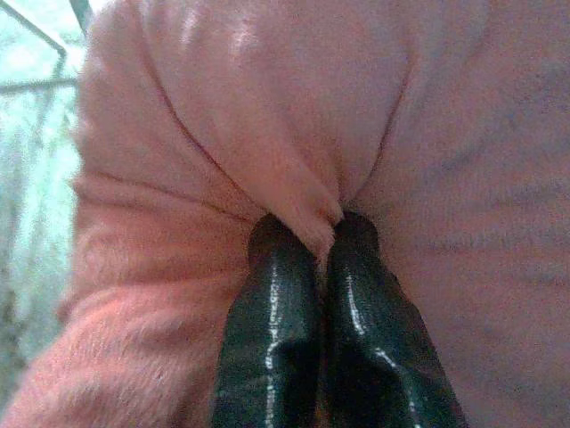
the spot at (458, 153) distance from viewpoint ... 8.8 cm.
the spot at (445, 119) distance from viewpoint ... 8.6 cm.
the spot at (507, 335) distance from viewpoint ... 8.8 cm.
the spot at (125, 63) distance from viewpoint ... 9.8 cm.
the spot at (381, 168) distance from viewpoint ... 9.0 cm.
